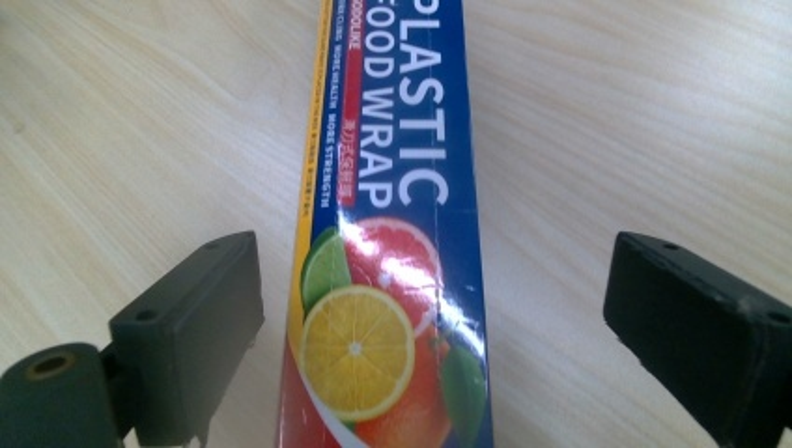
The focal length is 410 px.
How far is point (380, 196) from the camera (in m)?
0.115
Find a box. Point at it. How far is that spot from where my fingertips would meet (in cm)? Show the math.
Where the fingertips would meet: at (427, 247), depth ≈ 11.2 cm
Box: at (385, 387), depth ≈ 9.8 cm
Forward = object depth - fingertip depth = 9.8 - 11.2 = -1.4 cm
Right of the fingertips ≈ -1.1 cm
Down from the fingertips ≈ 3.3 cm
Total distance = √(forward² + right² + down²) = √((-1.4)² + (-1.1)² + 3.3²) = 3.7 cm
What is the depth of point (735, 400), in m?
0.065
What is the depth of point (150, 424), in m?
0.063
